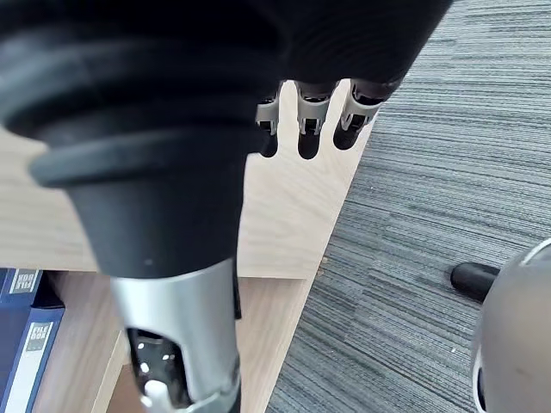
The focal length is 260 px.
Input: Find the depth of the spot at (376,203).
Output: About 24.7 in from the camera.
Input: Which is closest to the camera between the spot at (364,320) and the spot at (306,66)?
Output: It's the spot at (306,66).
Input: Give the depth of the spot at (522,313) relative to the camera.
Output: That's 5.7 in.
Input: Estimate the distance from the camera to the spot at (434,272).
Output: Looks like 21.1 in.
